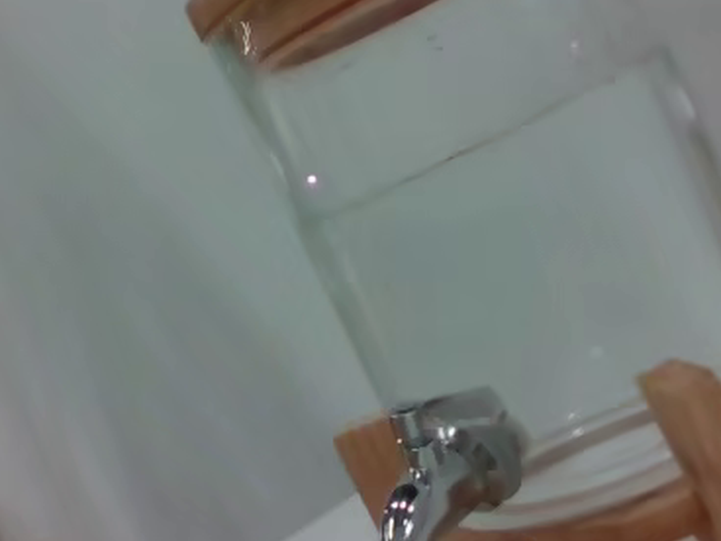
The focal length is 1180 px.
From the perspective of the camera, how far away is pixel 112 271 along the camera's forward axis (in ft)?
3.52

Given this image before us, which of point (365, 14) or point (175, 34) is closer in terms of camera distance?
point (365, 14)

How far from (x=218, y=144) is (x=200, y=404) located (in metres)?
0.28

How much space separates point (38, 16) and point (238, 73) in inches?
24.48

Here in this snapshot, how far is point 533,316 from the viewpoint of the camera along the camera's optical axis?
40.5 centimetres

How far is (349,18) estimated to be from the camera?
1.296ft

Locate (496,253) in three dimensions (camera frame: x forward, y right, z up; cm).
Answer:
(40.3, 4.6, 0.6)

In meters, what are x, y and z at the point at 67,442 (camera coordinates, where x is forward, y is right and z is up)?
(1.293, -0.322, -0.189)

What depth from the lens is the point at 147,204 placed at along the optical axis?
0.98 meters

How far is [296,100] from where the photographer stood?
413 millimetres

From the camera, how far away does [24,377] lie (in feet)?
4.28

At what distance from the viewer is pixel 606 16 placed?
15.90 inches

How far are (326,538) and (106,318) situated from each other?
0.35 m

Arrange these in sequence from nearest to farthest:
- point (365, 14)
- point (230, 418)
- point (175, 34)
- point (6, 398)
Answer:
point (365, 14) < point (175, 34) < point (230, 418) < point (6, 398)

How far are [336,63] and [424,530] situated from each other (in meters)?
0.16

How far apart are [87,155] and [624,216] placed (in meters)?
0.71

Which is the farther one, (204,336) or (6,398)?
(6,398)

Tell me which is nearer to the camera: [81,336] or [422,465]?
[422,465]

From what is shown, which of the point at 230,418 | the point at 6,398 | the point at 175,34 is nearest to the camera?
the point at 175,34

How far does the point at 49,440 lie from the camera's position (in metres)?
1.33

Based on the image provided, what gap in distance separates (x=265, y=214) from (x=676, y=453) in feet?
1.72

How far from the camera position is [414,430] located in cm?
41.6

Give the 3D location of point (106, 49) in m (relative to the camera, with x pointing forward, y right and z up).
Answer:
(0.935, -0.202, 0.176)
